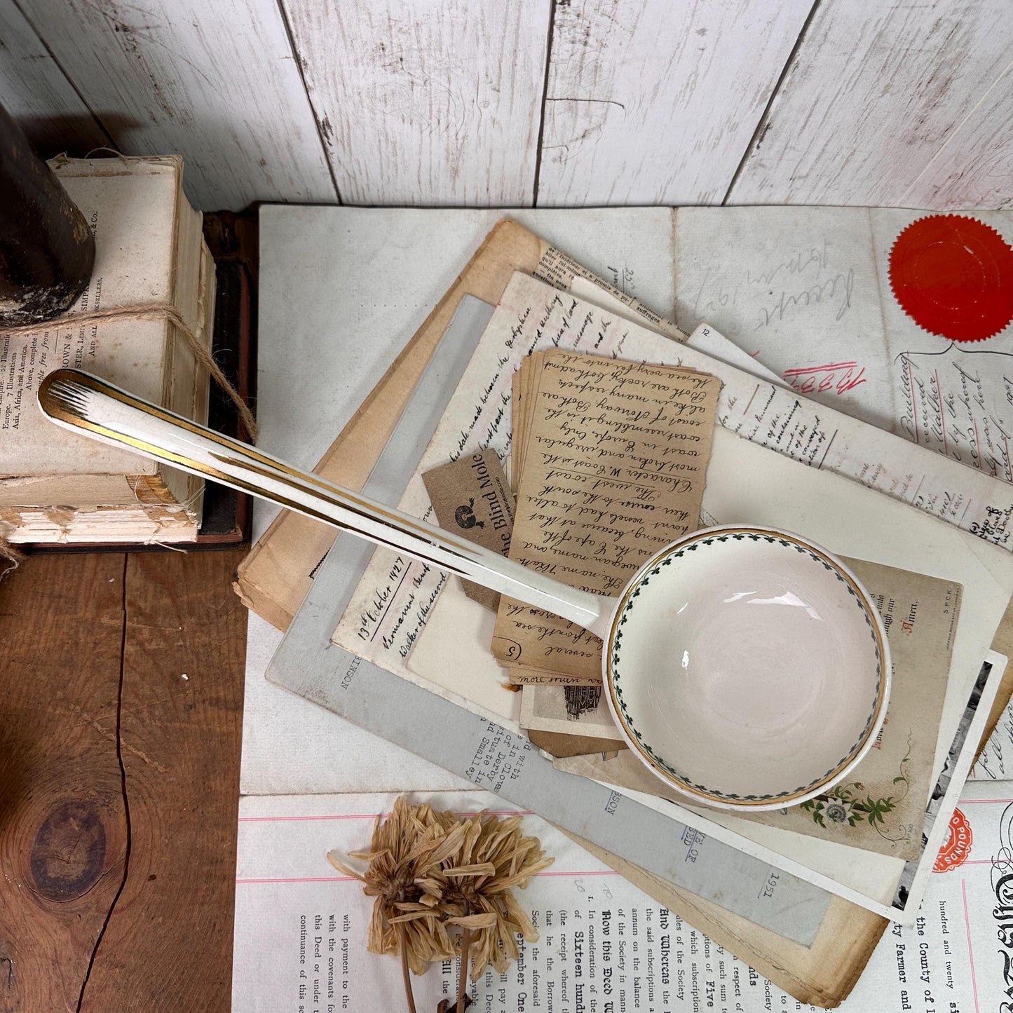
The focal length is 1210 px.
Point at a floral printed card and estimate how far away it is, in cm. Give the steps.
Pixel: (905, 728)
Edges: (860, 847), (931, 578)
Size in the image = sqrt((931 - 860)**2 + (847 - 578)**2) = 278 px
Physical size ~ 9.6 cm
Depth = focal length * physical size / size in the image = 1210 * 9.6 / 278 = 41.8 cm
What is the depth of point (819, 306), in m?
0.460
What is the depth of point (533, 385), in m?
0.444
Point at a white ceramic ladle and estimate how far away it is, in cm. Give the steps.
Pixel: (676, 637)
Edges: (45, 388), (878, 723)
Size in the image = sqrt((878 - 45)**2 + (723 - 388)**2) = 898 px
Physical size ~ 29.8 cm
Depth = focal length * physical size / size in the image = 1210 * 29.8 / 898 = 40.2 cm
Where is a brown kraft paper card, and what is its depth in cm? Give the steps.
Pixel: (475, 509)
Edges: (463, 458), (495, 610)
Size in the image = sqrt((495 - 463)**2 + (610 - 458)**2) = 155 px
Physical size ~ 5.6 cm
Depth = focal length * physical size / size in the image = 1210 * 5.6 / 155 = 43.7 cm
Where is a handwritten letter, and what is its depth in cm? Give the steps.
Pixel: (600, 489)
Edges: (533, 666), (648, 364)
Size in the image = sqrt((648 - 533)**2 + (666 - 364)**2) = 323 px
Physical size ~ 11.6 cm
Depth = focal length * physical size / size in the image = 1210 * 11.6 / 323 = 43.5 cm
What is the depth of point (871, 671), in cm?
39.1
